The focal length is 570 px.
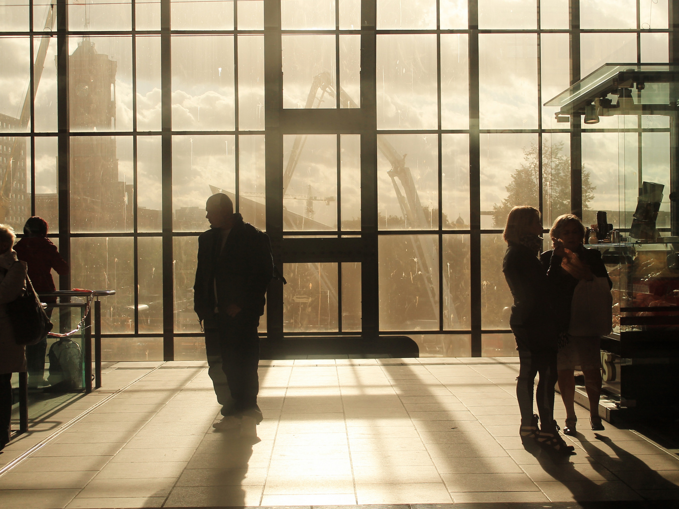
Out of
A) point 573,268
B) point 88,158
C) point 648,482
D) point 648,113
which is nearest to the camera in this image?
point 648,482

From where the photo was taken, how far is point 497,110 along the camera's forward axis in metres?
8.44

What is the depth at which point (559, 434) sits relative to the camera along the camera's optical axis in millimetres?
3916

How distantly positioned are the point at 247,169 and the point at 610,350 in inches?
218

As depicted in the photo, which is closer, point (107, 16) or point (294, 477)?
point (294, 477)

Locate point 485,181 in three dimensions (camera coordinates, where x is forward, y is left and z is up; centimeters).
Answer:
(842, -215, 107)

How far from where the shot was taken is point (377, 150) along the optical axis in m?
8.42

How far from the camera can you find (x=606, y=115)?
5.61 meters

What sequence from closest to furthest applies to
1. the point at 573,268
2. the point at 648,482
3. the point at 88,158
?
the point at 648,482, the point at 573,268, the point at 88,158

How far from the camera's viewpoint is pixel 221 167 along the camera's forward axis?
840 centimetres

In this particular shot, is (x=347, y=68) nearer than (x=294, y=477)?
No

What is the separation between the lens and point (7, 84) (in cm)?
836

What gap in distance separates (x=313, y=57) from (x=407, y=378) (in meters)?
4.91

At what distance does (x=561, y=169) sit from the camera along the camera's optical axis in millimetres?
8400

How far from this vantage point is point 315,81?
27.8ft

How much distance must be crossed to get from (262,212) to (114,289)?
8.02ft

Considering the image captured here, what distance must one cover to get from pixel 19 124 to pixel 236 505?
7.47 meters

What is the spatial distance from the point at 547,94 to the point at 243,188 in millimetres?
4690

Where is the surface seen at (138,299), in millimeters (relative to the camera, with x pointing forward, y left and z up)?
(8324, 2906, -645)

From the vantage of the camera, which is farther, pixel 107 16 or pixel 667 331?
pixel 107 16

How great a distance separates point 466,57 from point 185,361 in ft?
19.6

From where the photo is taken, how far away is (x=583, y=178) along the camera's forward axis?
833cm

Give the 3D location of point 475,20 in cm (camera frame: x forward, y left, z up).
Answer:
(839, -199, 344)
